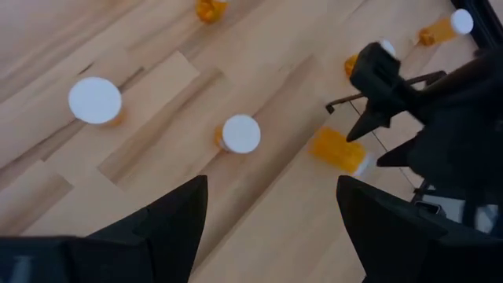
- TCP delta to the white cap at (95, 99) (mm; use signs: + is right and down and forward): (-163, -12, +147)
